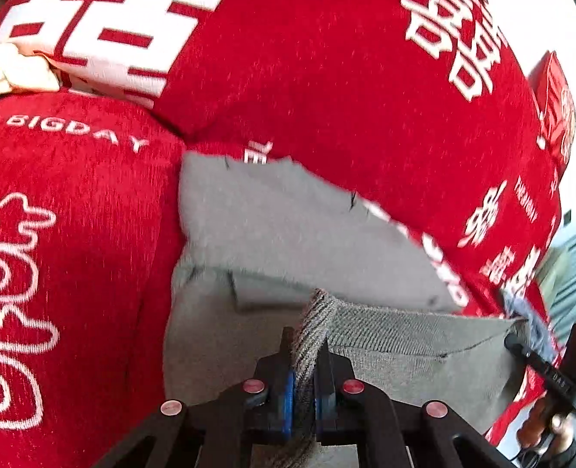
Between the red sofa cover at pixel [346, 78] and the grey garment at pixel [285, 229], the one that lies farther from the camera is the red sofa cover.
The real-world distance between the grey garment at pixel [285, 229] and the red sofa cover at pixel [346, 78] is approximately 242 millimeters.
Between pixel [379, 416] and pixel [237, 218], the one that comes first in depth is pixel [379, 416].
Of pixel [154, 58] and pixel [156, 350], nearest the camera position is pixel [156, 350].
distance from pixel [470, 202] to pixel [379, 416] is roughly 612 millimeters
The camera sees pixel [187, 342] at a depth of 149 millimeters.
